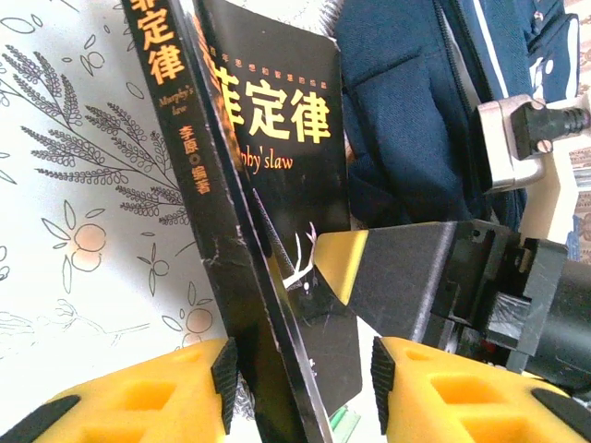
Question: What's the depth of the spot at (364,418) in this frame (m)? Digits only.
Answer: 0.237

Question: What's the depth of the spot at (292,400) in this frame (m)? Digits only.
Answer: 0.089

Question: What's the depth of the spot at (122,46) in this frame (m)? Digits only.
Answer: 0.142

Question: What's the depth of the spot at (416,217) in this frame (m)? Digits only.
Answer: 0.224

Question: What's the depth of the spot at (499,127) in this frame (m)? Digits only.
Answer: 0.159

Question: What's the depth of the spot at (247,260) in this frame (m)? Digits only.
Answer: 0.087

